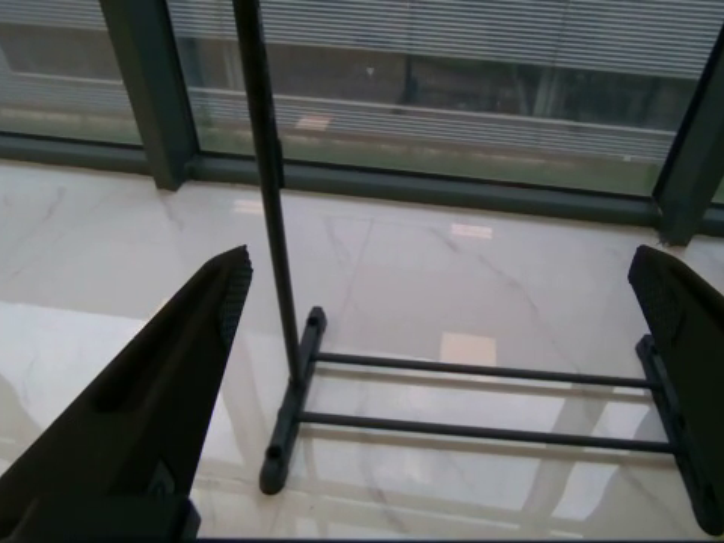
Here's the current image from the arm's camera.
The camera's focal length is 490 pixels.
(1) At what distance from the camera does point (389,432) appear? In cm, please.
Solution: Approximately 88.0 cm
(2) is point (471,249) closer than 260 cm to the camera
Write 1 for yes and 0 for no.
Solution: 1
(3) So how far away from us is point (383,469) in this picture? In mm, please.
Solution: Approximately 823 mm
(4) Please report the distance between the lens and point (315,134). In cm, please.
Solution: Approximately 146.9 cm
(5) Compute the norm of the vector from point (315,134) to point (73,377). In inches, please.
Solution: Approximately 34.9 in
